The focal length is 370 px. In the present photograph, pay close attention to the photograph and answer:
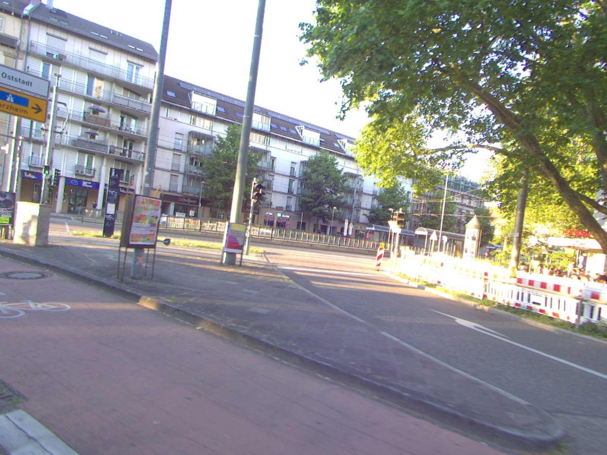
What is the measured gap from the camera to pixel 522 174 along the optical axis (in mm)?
16785

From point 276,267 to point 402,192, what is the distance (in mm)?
57811

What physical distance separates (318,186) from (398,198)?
18199mm

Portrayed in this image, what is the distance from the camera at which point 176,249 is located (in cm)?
1473

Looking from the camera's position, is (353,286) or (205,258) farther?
(205,258)

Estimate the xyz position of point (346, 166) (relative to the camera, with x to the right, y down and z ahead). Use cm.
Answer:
(792, -1063, 6814)

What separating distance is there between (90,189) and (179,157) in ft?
37.8

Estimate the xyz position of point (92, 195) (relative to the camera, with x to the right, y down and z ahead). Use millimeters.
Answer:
(-25569, -3744, 47206)

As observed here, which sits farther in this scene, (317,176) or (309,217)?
(309,217)

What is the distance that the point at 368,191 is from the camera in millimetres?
70975

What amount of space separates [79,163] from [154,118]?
1669 inches

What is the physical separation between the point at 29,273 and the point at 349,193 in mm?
63570

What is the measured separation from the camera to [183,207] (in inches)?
2100

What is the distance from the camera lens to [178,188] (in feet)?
172

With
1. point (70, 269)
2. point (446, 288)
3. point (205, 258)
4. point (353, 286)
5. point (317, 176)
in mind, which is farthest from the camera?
point (317, 176)

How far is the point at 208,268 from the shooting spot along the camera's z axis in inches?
407

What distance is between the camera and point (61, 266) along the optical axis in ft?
24.8

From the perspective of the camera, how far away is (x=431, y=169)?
22.4m

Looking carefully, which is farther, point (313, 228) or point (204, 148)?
point (313, 228)

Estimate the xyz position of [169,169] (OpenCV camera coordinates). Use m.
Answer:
(-17.95, -7.47, 51.85)

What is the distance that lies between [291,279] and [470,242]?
31100 millimetres

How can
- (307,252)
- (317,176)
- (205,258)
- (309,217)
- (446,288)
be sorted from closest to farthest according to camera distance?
1. (205,258)
2. (446,288)
3. (307,252)
4. (317,176)
5. (309,217)

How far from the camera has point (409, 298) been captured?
35.7 feet
